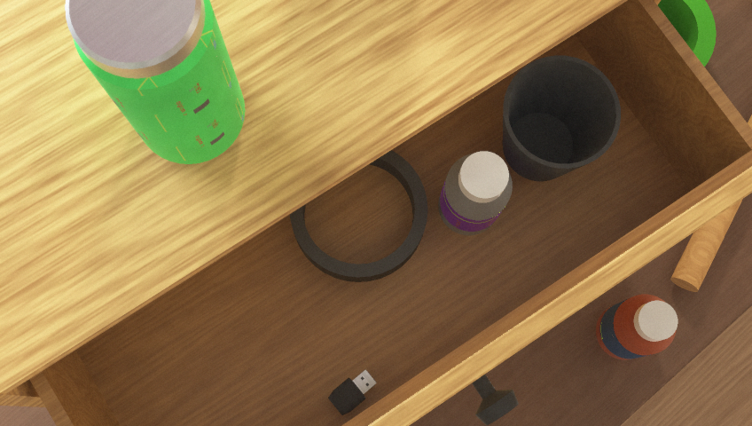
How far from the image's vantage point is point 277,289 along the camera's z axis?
2.208 feet

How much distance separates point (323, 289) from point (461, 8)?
22.2 centimetres

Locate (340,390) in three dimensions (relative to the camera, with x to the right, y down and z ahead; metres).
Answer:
(-0.023, 0.118, 0.650)

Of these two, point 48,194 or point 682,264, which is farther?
point 682,264

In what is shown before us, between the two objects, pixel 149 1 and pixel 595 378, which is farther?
pixel 595 378

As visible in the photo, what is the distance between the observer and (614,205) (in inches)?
27.18

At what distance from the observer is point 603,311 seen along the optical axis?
83.7cm

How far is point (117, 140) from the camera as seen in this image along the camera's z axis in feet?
1.774

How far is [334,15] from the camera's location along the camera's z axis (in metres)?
0.559

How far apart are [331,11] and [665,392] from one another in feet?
3.636

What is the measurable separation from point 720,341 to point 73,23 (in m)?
1.315

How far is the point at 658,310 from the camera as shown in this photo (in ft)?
2.429

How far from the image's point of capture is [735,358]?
149.9 centimetres

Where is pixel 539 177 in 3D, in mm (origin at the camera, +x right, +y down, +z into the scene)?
(112, -25, 668)

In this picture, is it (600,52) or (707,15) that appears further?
(707,15)

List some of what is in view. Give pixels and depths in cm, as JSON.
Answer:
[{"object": "cup", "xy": [558, 117], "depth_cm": 69.7}]

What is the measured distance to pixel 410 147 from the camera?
696mm

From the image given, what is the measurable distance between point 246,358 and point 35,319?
0.580 ft
